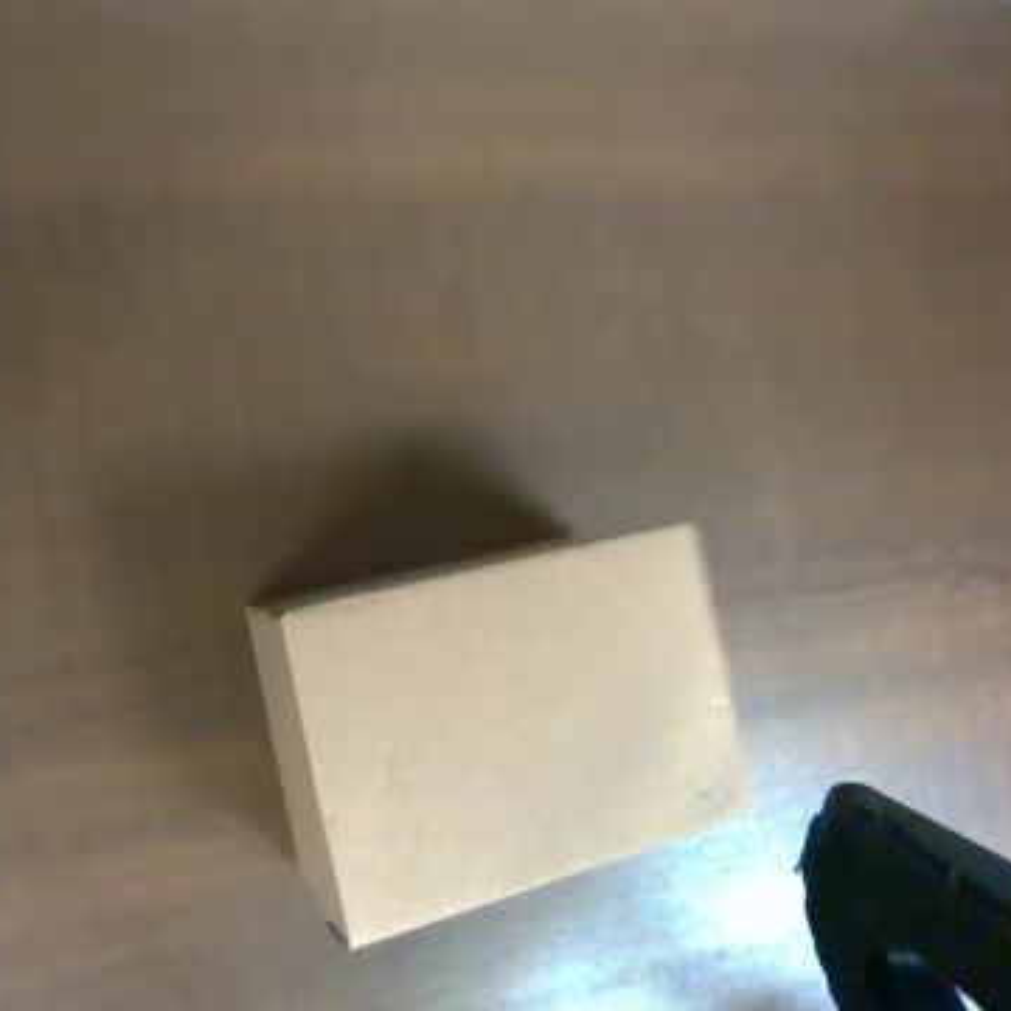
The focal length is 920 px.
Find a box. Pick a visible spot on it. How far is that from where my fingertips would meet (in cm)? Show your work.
Where the fingertips would meet: at (364, 830), depth ~ 9.5 cm
Box: at (498, 700), depth ~ 38.3 cm
Forward = object depth - fingertip depth = 38.3 - 9.5 = 28.8 cm
Right of the fingertips ~ 5.3 cm
Down from the fingertips ~ 4.7 cm
Straight-line distance = sqrt(forward**2 + right**2 + down**2) = sqrt(28.8**2 + 5.3**2 + 4.7**2) = 29.7 cm
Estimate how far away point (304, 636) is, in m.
0.362
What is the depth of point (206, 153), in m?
0.476
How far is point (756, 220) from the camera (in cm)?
57.0
